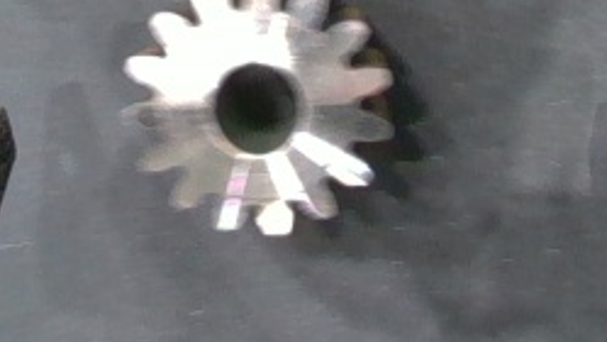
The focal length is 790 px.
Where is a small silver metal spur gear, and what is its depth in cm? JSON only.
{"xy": [266, 140], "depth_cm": 13.1}
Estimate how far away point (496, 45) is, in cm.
14.5
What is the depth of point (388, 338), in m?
0.164
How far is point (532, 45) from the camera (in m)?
0.144
